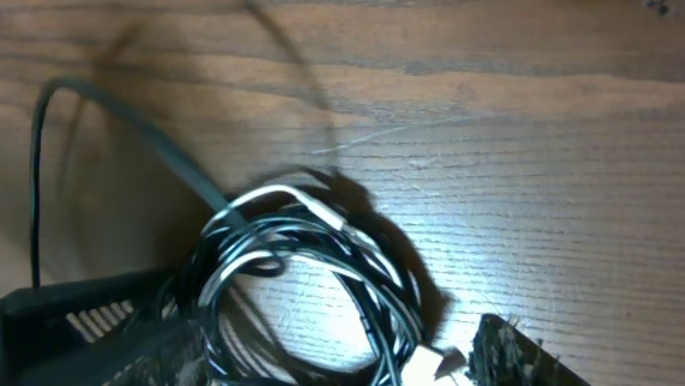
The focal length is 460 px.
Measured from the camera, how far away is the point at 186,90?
22.4cm

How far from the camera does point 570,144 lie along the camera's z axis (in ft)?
0.587

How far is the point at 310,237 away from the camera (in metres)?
0.213

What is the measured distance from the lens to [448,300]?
211mm

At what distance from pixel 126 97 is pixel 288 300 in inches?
5.35

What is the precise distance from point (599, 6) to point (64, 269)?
12.48 inches

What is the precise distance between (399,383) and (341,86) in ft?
0.455

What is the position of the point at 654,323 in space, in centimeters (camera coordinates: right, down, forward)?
(12.6, 5.3, 18.6)

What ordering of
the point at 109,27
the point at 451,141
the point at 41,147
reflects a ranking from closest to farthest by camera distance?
the point at 451,141
the point at 109,27
the point at 41,147

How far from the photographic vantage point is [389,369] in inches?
8.32

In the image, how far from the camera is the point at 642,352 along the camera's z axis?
0.625 ft

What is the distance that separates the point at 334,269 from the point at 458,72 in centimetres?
10.0

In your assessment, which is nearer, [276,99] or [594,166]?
[594,166]

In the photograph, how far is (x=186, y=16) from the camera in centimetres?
21.4

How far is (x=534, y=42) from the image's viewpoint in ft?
0.569

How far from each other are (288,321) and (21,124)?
0.642ft

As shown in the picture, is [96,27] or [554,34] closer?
[554,34]

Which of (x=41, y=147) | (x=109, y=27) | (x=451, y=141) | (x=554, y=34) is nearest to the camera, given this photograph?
(x=554, y=34)

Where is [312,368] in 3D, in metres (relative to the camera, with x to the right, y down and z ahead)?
(-0.016, 0.095, 0.245)

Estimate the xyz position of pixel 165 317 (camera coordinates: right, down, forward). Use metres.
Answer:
(-0.095, 0.067, 0.242)

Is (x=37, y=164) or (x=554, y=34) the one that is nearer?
(x=554, y=34)

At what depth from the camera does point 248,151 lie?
8.75 inches

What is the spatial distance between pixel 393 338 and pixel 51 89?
22.8cm
